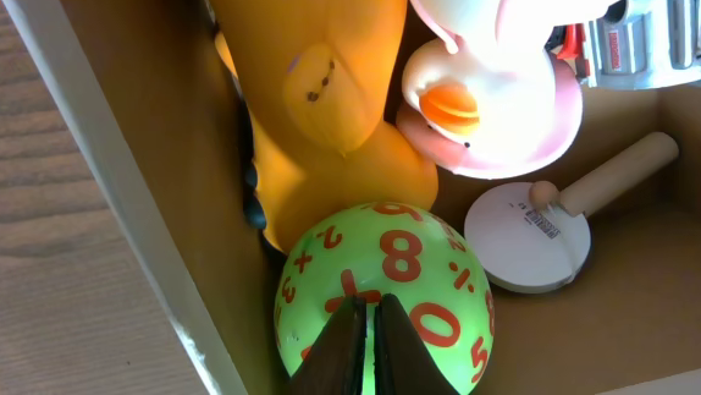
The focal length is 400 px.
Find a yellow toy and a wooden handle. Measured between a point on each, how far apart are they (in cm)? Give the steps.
Yellow toy: at (309, 9), depth ≈ 10.0 cm
Wooden handle: at (651, 152), depth ≈ 16.9 cm
Gap in the image plane ≈ 14.1 cm
Depth gap = 16.9 − 10.0 = 6.9 cm
Distance = √(gap in the image plane² + depth gap²) = √(14.1² + 6.9²) = 15.7 cm
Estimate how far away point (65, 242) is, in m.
0.192
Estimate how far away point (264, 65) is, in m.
0.106
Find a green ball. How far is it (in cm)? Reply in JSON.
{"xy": [382, 248], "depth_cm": 10.0}
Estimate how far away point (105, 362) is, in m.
0.217
